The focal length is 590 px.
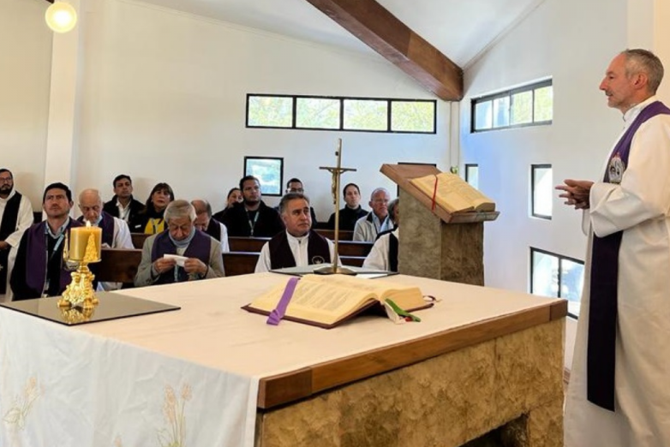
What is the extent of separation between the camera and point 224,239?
17.2ft

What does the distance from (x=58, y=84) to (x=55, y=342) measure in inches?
265

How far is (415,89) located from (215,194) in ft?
9.87

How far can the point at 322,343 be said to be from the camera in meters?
1.28

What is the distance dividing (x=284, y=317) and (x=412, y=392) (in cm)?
38

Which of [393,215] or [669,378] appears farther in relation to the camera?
[393,215]

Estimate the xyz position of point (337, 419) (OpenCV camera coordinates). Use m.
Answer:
(0.01, 0.38, 1.17)

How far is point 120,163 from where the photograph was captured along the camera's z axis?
7.72 metres

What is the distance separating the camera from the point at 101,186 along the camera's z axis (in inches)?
302

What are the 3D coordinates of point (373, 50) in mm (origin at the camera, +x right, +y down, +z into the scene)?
(454, -2063, 7010)

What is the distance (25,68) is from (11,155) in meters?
1.09

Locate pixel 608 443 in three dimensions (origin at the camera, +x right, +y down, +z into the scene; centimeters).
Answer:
(115, 92, 248)

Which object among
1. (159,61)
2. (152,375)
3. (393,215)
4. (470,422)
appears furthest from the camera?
(159,61)

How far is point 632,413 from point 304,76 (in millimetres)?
6374

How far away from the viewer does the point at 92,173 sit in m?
7.66

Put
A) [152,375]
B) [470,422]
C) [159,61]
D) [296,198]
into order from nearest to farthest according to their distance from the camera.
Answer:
1. [152,375]
2. [470,422]
3. [296,198]
4. [159,61]

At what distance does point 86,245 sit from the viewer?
1587 mm

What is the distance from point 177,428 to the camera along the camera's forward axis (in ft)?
3.88

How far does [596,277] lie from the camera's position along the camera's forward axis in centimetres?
246

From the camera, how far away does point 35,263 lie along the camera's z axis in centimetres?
366

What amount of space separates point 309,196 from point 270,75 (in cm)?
169

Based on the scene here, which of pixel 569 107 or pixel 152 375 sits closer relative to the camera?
pixel 152 375

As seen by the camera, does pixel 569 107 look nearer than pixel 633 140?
No
